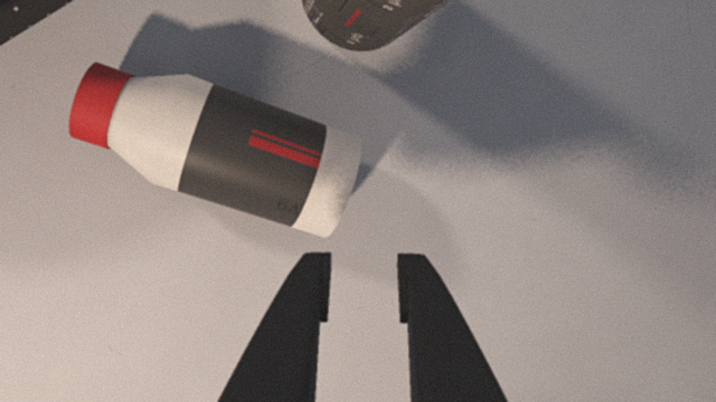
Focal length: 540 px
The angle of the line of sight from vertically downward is 14 degrees.
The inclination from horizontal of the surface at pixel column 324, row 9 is 90 degrees.
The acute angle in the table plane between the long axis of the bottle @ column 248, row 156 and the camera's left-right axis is 19 degrees.
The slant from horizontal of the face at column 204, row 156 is 15 degrees.
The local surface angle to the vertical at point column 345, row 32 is 0 degrees.
